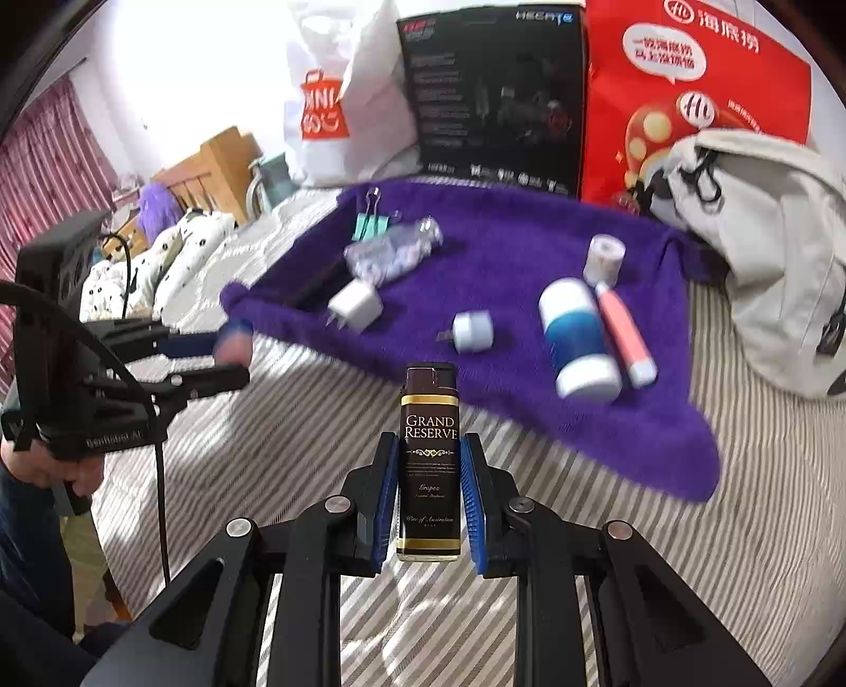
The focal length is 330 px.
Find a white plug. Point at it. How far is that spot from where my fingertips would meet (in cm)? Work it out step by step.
Where the fingertips would meet: pixel (432, 449), depth ≈ 12.9 cm
White plug: pixel (357, 304), depth ≈ 22.4 cm
Forward = object depth − fingertip depth = 22.4 − 12.9 = 9.5 cm
Right of the fingertips ≈ -5.2 cm
Down from the fingertips ≈ -7.6 cm
Distance = √(forward² + right² + down²) = √(9.5² + (-5.2)² + (-7.6)²) = 13.2 cm
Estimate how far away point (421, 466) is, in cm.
11.2
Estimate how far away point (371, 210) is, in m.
0.313
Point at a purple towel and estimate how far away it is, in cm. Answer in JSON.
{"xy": [512, 242], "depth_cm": 27.7}
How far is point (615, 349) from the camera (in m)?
0.195
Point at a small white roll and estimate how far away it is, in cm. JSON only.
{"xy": [606, 251], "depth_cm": 21.1}
